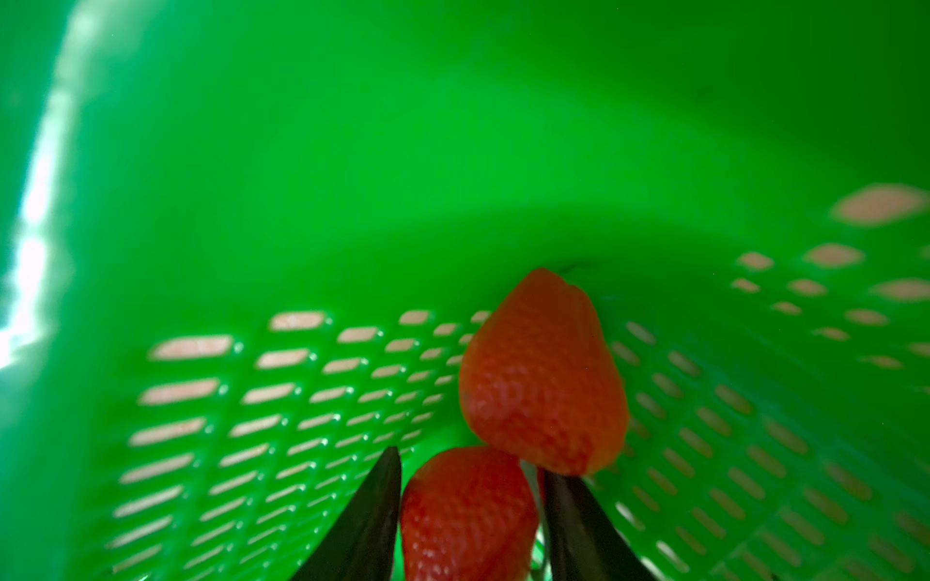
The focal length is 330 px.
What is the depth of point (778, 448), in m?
0.079
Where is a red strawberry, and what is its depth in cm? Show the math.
Pixel: (540, 384)
Edge pixels: (510, 453), (596, 314)
Apparent span = √((596 − 510)² + (453 − 314)²) = 163 px
Real span ≈ 3.7 cm
Depth = focal length × real span ÷ apparent span = 330 × 3.7 ÷ 163 = 7.5 cm
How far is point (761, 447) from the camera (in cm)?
8.1
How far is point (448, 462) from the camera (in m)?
0.082
